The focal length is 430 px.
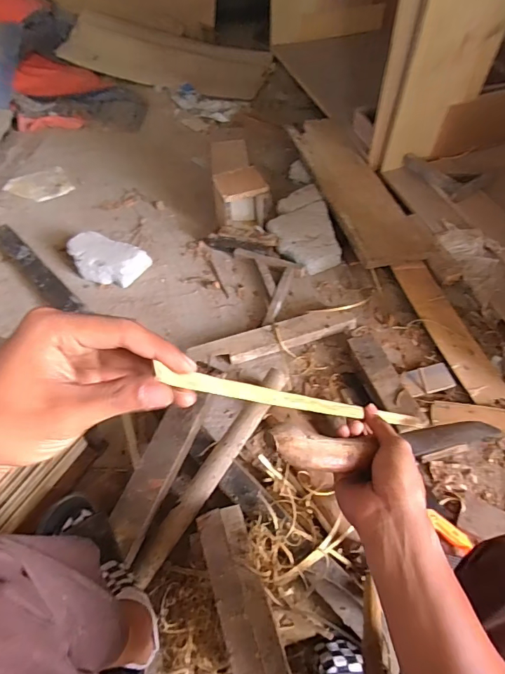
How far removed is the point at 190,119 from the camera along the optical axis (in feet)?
5.309

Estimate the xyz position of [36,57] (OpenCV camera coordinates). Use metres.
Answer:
(-0.911, -1.173, 1.790)

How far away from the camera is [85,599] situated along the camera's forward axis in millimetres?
443

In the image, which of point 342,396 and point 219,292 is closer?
point 342,396

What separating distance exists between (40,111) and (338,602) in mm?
1875

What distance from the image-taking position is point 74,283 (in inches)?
45.37

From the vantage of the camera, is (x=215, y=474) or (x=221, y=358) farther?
(x=221, y=358)

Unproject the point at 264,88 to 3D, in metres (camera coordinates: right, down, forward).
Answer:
(0.051, -1.023, 1.755)

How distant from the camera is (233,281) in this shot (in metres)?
1.155

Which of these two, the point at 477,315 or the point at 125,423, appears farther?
the point at 477,315

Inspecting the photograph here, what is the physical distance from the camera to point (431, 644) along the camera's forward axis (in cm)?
30.8

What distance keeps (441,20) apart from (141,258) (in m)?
0.935

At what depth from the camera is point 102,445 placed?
0.867 metres

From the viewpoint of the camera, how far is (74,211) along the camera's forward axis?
1353 millimetres

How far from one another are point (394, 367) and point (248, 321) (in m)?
0.368

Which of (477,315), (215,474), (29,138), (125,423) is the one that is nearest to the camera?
(215,474)

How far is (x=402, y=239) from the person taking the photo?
1124 mm

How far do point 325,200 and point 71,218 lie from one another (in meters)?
0.786

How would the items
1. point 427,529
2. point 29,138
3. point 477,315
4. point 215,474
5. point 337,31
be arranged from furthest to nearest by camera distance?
point 337,31, point 29,138, point 477,315, point 215,474, point 427,529

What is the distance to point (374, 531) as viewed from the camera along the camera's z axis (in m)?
0.360

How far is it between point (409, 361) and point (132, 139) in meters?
1.243

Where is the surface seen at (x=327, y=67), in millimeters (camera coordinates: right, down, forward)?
(290, -1036, 1635)

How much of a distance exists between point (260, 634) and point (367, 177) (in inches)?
44.67
